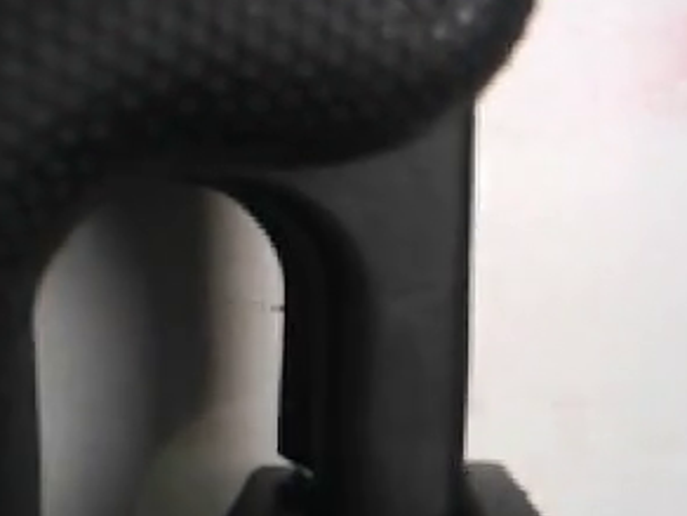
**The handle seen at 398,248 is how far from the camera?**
That's 9.8 cm.

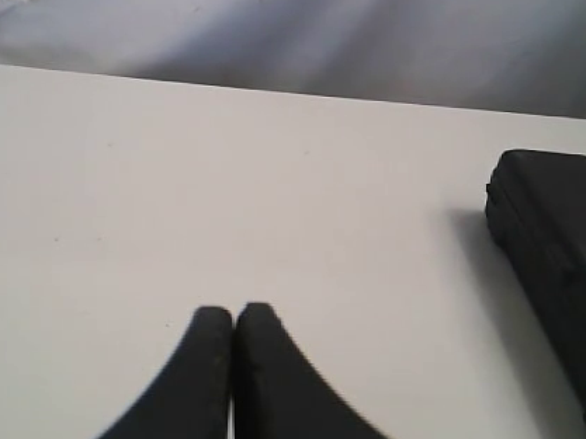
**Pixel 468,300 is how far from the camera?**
That's 45.1 cm.

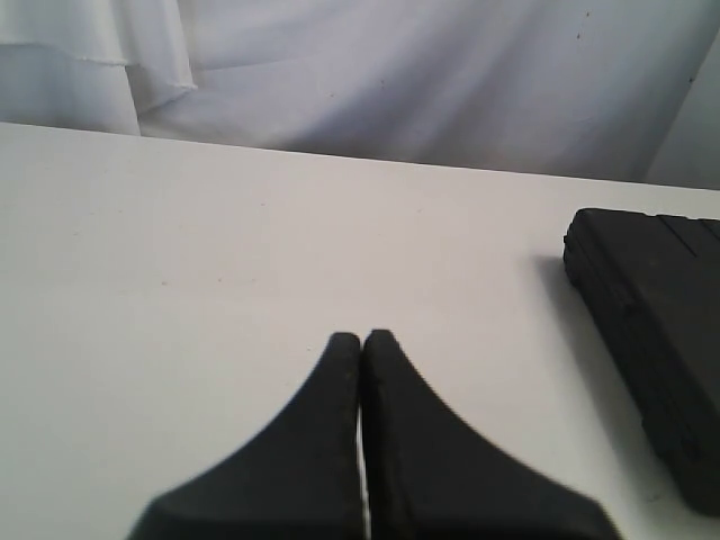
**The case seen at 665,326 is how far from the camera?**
That's 35.0 cm.

